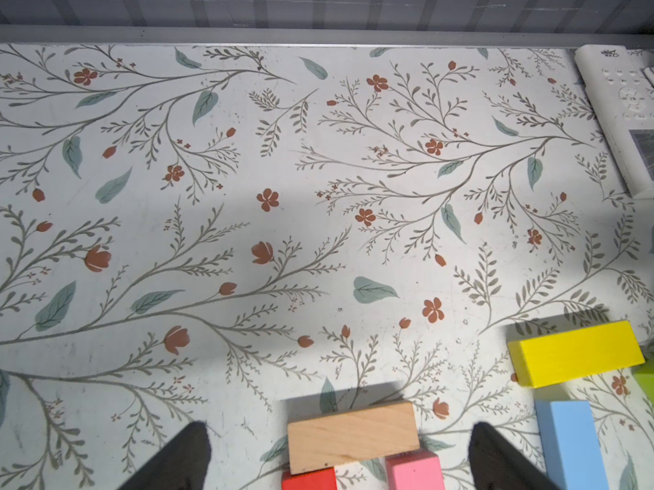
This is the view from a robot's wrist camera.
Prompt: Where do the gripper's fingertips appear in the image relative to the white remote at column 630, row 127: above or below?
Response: below

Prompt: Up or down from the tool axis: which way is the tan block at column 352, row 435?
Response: down

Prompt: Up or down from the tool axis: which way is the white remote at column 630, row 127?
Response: up

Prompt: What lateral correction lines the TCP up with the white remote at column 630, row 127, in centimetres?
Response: right 26.3 cm

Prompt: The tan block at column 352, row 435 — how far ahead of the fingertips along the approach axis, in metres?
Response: ~0.054 m

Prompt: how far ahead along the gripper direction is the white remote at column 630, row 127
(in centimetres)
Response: ~23.5 cm

